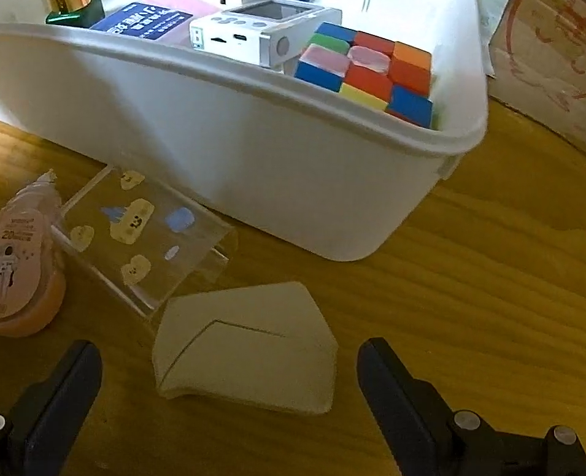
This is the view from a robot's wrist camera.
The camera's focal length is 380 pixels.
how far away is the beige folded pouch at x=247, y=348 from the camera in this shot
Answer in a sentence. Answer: The z-distance from the camera to the beige folded pouch at x=247, y=348 is 11.5 centimeters.
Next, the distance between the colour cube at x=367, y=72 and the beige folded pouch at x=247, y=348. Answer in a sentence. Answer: The direct distance between the colour cube at x=367, y=72 and the beige folded pouch at x=247, y=348 works out to 10.9 centimeters.
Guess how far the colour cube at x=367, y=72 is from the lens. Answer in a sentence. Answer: The colour cube at x=367, y=72 lies at roughly 13.5 centimeters from the camera.
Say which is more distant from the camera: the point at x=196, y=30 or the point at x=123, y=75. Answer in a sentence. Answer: Out of the point at x=196, y=30 and the point at x=123, y=75, the one further from the camera is the point at x=196, y=30.
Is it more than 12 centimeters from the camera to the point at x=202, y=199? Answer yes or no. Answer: Yes
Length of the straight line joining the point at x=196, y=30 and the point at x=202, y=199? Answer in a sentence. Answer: As the crow flies, the point at x=196, y=30 to the point at x=202, y=199 is 10.6 centimeters.
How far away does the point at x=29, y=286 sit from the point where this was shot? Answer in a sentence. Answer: From the look of it, the point at x=29, y=286 is 12.0 centimeters from the camera.
